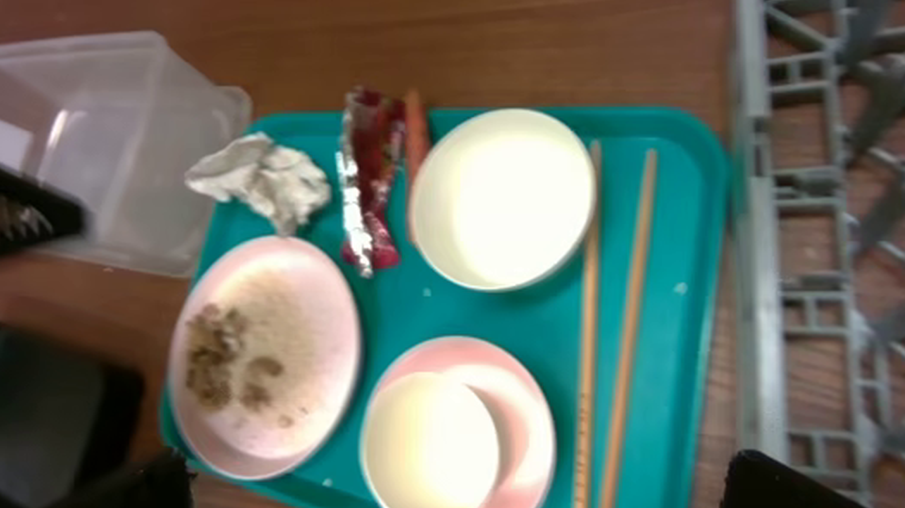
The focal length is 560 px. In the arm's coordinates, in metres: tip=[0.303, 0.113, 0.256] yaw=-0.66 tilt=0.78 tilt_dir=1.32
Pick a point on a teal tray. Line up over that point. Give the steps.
Teal tray: at (416, 309)
Spot straight below the gripper: (620, 443)
Error right in the image ~ -0.137 m
Error up in the image ~ 0.092 m
Image right, in the arm's axes = (cos(yaw), sin(yaw)) = (cos(-0.66), sin(-0.66)) = (0.790, -0.613)
Image up, in the arm's axes = (-sin(yaw), cos(yaw)) = (0.613, 0.790)
Move = error right * image right + error up * image up = -0.137 * (0.790, -0.613) + 0.092 * (0.613, 0.790) = (-0.052, 0.157) m
Goal = tip + move = (0.303, 0.113) + (-0.052, 0.157) = (0.251, 0.270) m
Length of the move = sqrt((-0.052)**2 + 0.157**2) = 0.165 m
Lined up to begin with (within 0.02 m)? 0.165 >= 0.02, so no
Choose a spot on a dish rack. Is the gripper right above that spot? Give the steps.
Dish rack: at (871, 54)
Spot straight below the gripper: (620, 443)
Error right in the image ~ 0.157 m
Error up in the image ~ 0.217 m
Image right, in the arm's axes = (cos(yaw), sin(yaw)) = (cos(-0.66), sin(-0.66)) = (0.790, -0.613)
Image up, in the arm's axes = (-sin(yaw), cos(yaw)) = (0.613, 0.790)
Move = error right * image right + error up * image up = 0.157 * (0.790, -0.613) + 0.217 * (0.613, 0.790) = (0.257, 0.075) m
Goal = tip + move = (0.303, 0.113) + (0.257, 0.075) = (0.560, 0.188) m
Length of the move = sqrt(0.257**2 + 0.075**2) = 0.268 m
Lined up (within 0.02 m)? 0.268 >= 0.02, so no
